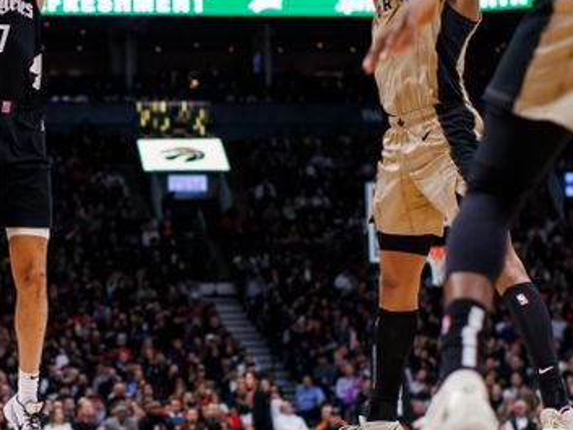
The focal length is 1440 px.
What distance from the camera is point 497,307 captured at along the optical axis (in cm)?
2441

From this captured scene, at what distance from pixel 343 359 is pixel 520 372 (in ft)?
9.06

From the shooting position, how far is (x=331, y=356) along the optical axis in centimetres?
2367

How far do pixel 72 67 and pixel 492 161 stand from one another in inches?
1462

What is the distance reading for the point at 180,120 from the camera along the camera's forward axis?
34.1 meters

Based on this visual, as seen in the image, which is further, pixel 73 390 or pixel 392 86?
pixel 73 390

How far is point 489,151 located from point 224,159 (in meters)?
29.6

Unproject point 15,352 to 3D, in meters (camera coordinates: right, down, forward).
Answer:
(-4.20, 2.14, 22.28)

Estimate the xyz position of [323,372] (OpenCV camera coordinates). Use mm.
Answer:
(572, 2427, 22437)

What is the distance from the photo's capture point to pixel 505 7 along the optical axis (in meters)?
33.2

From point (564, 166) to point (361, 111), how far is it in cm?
497

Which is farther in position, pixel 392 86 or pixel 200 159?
pixel 200 159

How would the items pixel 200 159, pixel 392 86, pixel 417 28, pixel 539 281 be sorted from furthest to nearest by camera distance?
pixel 200 159 > pixel 539 281 > pixel 392 86 > pixel 417 28

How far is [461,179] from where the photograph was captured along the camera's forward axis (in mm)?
6281

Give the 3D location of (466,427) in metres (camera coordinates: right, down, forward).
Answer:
(0.41, 0.49, 3.35)

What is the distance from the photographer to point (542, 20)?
3.62 metres

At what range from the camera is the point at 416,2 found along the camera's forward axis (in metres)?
3.49

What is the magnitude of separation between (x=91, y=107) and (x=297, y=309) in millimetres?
10586

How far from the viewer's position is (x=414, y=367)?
74.4ft

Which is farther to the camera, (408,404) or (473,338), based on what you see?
(408,404)

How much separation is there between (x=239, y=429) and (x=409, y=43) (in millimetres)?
15375

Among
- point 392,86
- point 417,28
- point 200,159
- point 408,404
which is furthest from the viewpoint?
point 200,159

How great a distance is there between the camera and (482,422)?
337 centimetres
